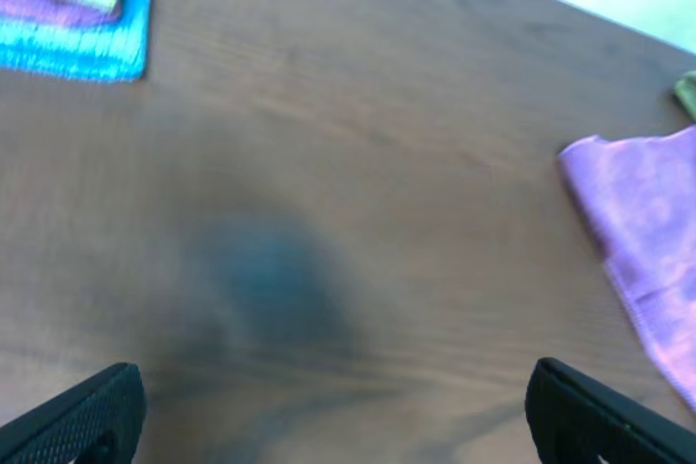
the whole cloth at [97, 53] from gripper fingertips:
25 centimetres
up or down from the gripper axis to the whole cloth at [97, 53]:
up
